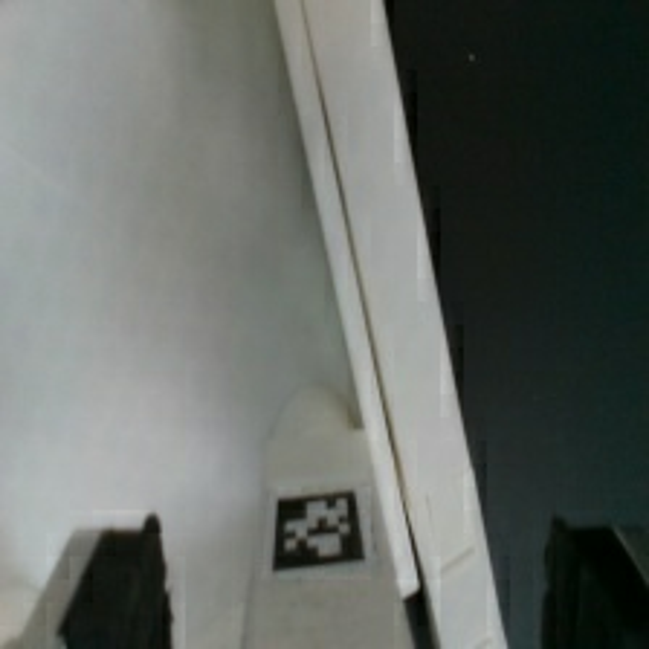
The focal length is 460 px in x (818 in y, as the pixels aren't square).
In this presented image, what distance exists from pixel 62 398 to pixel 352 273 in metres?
0.102

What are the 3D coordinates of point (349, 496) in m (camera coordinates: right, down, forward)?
(0.005, 0.025, 0.113)

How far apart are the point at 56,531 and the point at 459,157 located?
15.7 centimetres

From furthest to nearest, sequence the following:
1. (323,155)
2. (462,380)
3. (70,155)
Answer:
(462,380) > (70,155) > (323,155)

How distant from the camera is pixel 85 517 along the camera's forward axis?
160 millimetres

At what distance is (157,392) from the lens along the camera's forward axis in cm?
15.6

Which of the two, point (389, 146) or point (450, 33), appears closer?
point (389, 146)

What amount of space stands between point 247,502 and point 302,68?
0.088m

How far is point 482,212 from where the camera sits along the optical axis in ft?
0.519

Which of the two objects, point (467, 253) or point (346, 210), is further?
point (467, 253)

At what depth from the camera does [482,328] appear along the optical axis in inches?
6.43

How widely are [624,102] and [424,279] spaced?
86mm

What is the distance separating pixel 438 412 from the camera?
136 millimetres

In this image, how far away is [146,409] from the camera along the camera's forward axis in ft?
0.513

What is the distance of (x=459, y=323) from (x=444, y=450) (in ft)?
0.115

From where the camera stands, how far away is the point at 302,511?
11.0cm

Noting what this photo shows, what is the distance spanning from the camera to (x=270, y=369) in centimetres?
15.7

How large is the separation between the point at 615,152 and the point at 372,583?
0.129 m

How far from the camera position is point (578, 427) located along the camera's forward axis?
0.170 metres

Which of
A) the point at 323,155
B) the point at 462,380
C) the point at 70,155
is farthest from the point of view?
the point at 462,380

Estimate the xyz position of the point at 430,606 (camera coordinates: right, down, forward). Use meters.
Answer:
(0.032, 0.051, 0.145)

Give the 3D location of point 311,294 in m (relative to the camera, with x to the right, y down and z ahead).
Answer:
(-0.006, -0.005, 0.154)

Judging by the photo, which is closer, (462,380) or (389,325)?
(389,325)
